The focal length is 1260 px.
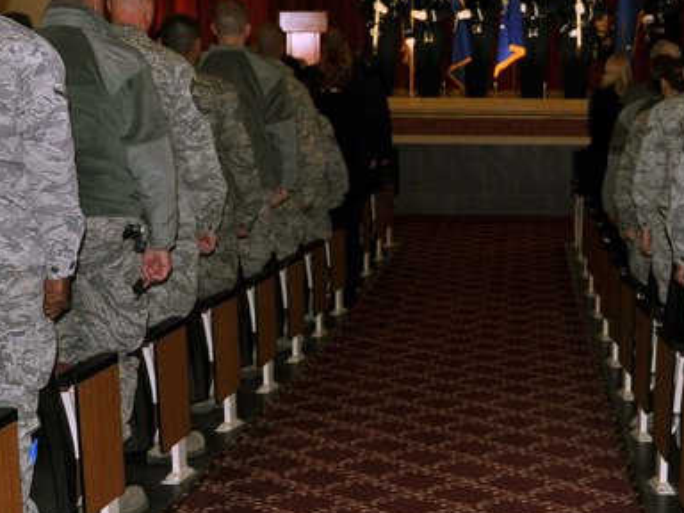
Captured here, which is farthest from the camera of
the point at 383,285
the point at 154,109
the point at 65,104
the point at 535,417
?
the point at 383,285

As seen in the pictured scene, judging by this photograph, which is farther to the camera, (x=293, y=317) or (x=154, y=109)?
(x=293, y=317)

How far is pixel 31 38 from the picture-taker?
2.98 m

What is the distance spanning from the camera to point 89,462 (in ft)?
10.9

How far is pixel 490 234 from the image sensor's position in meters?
10.3

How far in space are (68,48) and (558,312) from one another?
4199 mm

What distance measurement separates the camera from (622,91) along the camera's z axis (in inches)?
268

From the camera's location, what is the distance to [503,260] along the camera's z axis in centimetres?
897

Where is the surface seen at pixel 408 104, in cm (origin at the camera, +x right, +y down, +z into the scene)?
(64, -145, 1192)

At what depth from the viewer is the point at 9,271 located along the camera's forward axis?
3059mm

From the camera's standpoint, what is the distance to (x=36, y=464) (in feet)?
10.7

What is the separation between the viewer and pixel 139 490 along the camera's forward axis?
404 centimetres

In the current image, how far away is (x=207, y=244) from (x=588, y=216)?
11.9 ft

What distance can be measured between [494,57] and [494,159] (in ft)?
7.53

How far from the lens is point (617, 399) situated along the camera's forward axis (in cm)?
530

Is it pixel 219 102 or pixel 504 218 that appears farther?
pixel 504 218

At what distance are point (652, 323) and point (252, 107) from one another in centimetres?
213

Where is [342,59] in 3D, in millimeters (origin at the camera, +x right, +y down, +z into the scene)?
(7, -1109, 7106)

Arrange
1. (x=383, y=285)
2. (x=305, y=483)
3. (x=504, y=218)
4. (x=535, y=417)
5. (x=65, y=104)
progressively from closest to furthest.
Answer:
(x=65, y=104) < (x=305, y=483) < (x=535, y=417) < (x=383, y=285) < (x=504, y=218)

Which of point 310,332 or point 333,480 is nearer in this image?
point 333,480

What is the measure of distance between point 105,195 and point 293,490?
1.19 meters

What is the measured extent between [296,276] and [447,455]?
144cm

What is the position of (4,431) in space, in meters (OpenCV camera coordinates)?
(-0.71, 0.37, 2.79)
